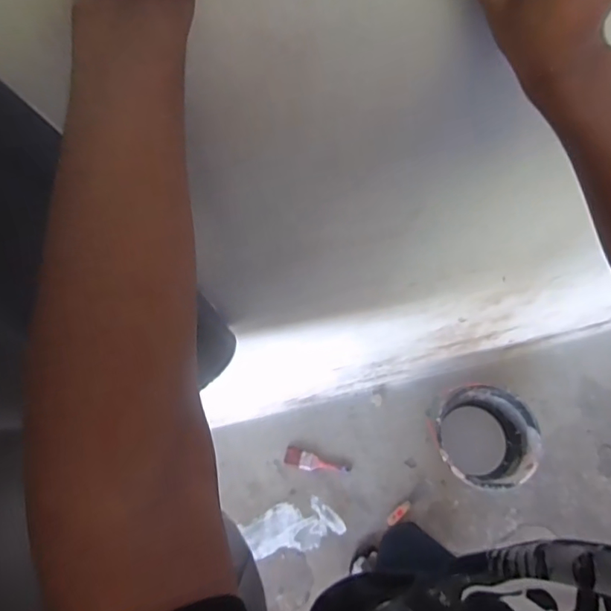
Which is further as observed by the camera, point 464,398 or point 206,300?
point 464,398

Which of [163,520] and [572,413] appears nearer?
[163,520]

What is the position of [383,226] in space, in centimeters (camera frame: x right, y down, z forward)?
(10.6, -10.7, 65.5)

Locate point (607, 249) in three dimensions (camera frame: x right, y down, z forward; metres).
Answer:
(0.241, -0.045, 0.385)

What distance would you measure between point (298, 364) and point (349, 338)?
0.50 m

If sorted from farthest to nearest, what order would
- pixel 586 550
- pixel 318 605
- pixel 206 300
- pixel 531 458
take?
pixel 531 458 → pixel 206 300 → pixel 318 605 → pixel 586 550

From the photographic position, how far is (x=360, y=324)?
3.356 feet

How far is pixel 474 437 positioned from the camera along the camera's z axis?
1546 millimetres

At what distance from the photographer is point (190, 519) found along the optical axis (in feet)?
0.68

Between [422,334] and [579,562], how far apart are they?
0.79m

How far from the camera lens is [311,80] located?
1.237 feet

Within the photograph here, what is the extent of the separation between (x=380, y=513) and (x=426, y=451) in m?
0.23

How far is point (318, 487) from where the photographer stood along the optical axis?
1.54 metres

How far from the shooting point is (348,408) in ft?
5.25

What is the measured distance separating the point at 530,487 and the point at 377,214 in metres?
1.25

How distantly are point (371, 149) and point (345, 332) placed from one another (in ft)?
2.03

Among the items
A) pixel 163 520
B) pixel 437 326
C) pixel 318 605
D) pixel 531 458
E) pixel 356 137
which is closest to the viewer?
pixel 163 520

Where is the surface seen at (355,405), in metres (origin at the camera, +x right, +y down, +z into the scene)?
(0.162, 0.313, 1.605)

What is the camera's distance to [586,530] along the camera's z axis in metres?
1.45

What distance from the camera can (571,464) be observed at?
1.53 m

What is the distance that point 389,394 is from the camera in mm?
1607

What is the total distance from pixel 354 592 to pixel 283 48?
607mm

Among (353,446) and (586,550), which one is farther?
(353,446)
